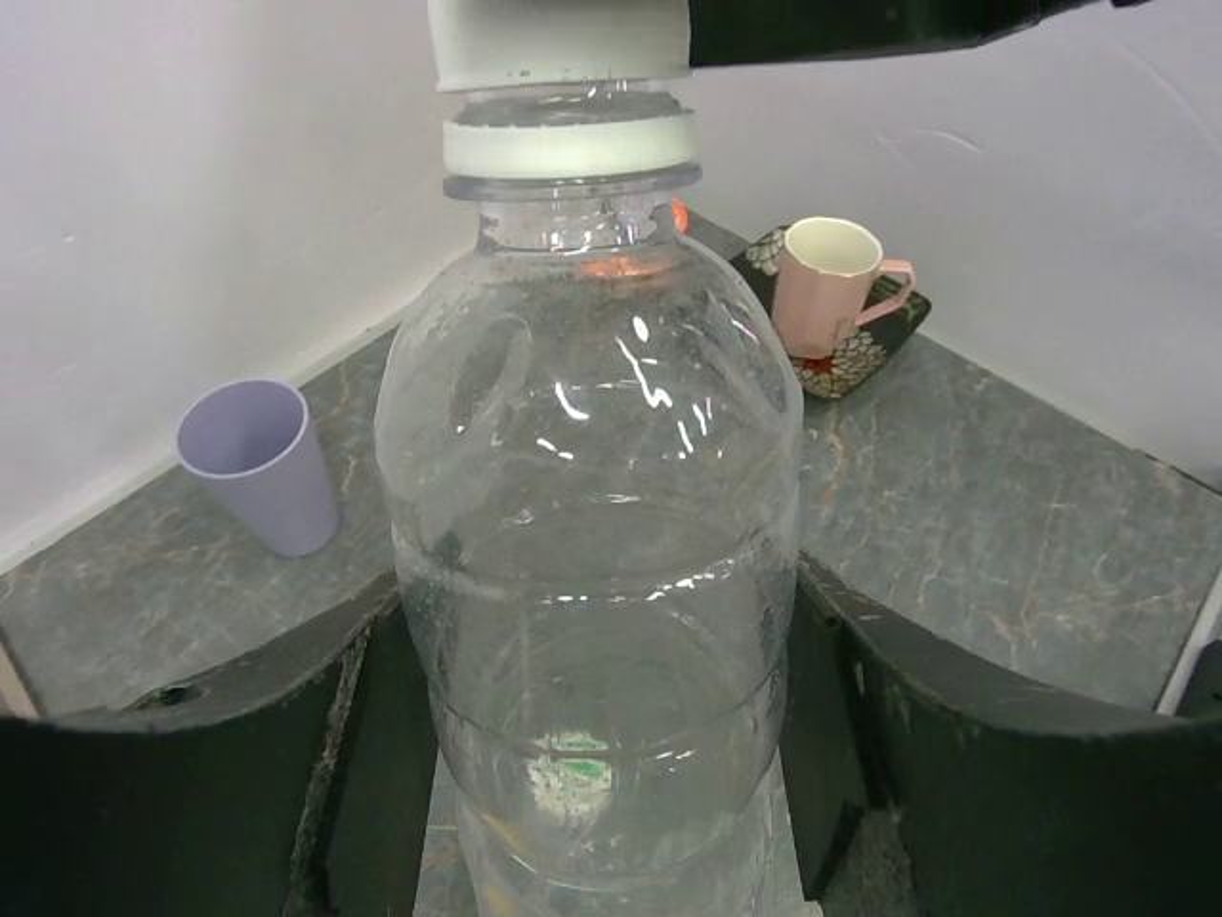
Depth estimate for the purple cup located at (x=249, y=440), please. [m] Approximately 0.550 m.
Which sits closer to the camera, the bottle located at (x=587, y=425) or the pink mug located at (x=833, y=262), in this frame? I'd say the bottle.
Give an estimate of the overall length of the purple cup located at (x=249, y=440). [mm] Probably 132 mm.
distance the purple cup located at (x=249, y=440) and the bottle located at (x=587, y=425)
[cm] About 53.5 cm apart.
